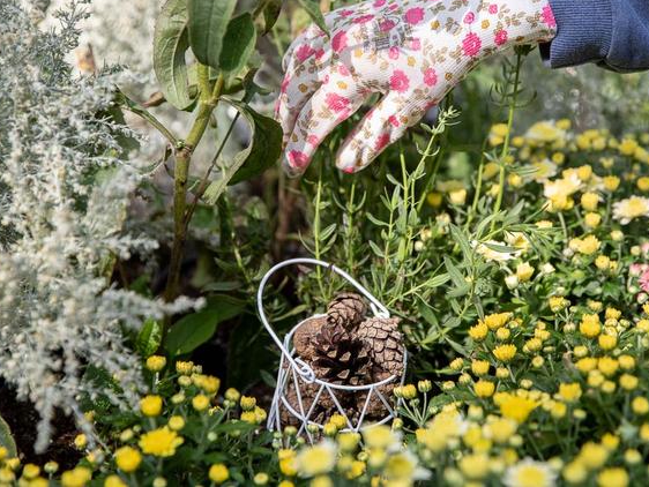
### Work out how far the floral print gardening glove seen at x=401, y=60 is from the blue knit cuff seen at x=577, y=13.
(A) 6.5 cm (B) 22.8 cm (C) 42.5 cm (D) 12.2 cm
D

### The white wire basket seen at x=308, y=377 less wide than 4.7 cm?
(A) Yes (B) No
B

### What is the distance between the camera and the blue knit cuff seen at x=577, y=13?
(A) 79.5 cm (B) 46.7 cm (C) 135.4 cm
A

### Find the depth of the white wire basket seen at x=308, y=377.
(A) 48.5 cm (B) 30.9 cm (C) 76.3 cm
C

